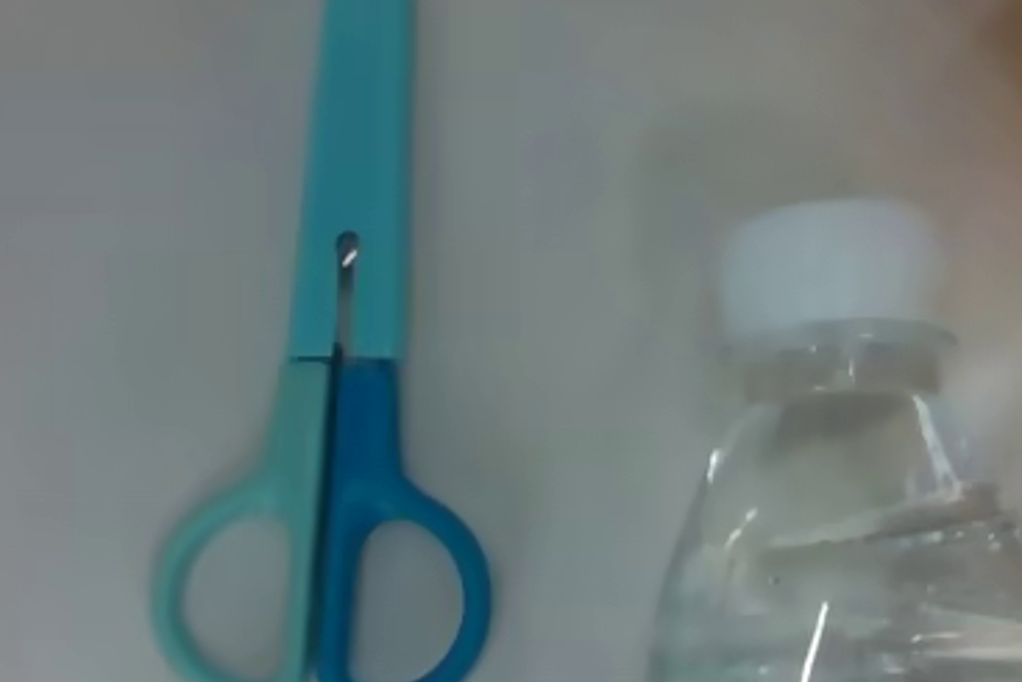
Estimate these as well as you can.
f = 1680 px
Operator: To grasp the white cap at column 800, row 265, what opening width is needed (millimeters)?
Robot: 17 mm
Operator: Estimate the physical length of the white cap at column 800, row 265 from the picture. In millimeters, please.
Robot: 31 mm
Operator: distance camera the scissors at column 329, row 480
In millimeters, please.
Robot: 262 mm
